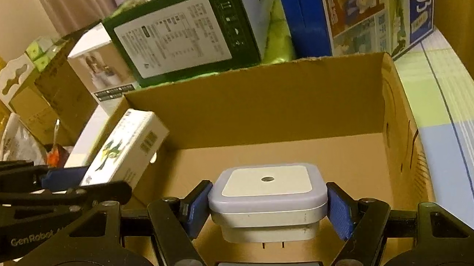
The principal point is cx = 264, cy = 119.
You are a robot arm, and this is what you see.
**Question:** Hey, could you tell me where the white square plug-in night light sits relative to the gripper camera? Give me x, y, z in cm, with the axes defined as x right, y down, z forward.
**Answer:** (-0.1, 3.4, 11.6)

